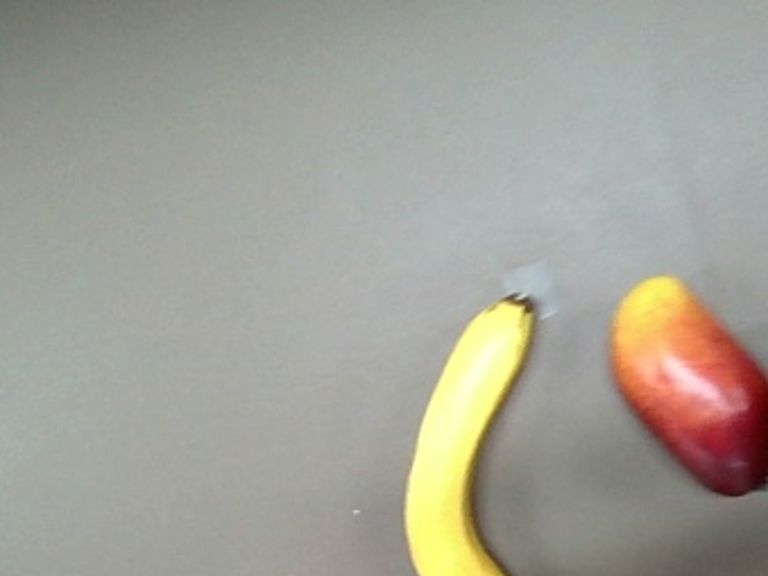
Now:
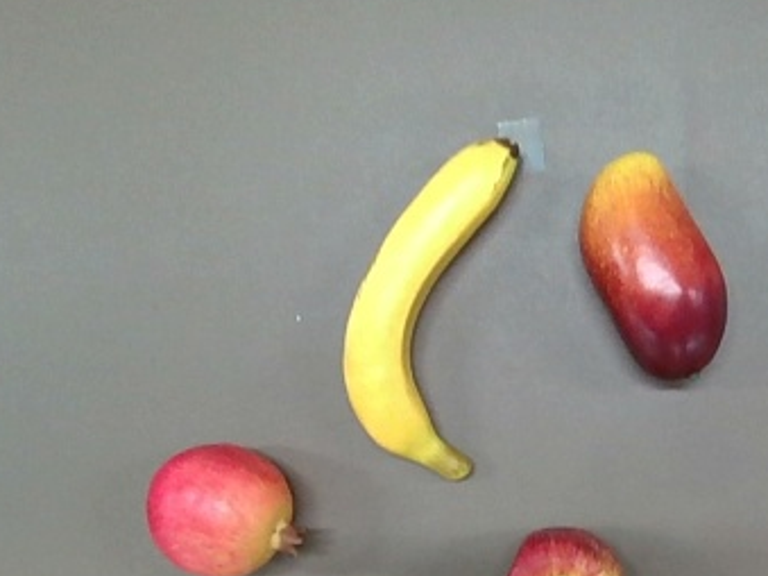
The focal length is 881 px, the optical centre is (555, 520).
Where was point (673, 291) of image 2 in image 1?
[725, 416]
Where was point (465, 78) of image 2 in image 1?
[459, 241]
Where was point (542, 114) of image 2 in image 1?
[545, 255]
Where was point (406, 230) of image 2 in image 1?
[440, 415]
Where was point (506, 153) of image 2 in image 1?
[520, 310]
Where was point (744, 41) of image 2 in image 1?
[733, 127]
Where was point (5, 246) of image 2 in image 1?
[69, 512]
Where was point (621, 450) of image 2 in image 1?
[706, 562]
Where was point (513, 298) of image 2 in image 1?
[560, 442]
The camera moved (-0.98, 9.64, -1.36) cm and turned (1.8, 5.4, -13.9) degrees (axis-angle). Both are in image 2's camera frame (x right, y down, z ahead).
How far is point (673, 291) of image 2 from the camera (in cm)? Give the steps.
Match in image 1: (725, 416)
Lens distortion: small
Corrected for the turn = (725, 416) rotated by (-1.8, -5.4, 13.9) degrees = (657, 478)
Disparity in y = 478 - 291 = 187 px
Pixels from centre = 478 - 520 = -42 px
Depth = (focal length * move down - pixels from centre * move ahead) / disparity = (881 * 9.64 - (-42) * (-1.36)) / 187 = (8492.84 - 57.12) / 187 = 8435.72 / 187 = 45.1 cm
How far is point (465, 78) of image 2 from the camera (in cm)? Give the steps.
Match in image 1: (459, 241)
Lens distortion: small
Corrected for the turn = (459, 241) rotated by (-1.8, -5.4, 13.9) degrees = (443, 243)
Disparity in y = 243 - 78 = 165 px
Pixels from centre = 243 - 520 = -277 px
Depth = (focal length * move down - pixels from centre * move ahead) / disparity = (881 * 9.64 - (-277) * (-1.36)) / 165 = (8492.84 - 376.72) / 165 = 8116.12 / 165 = 49.2 cm
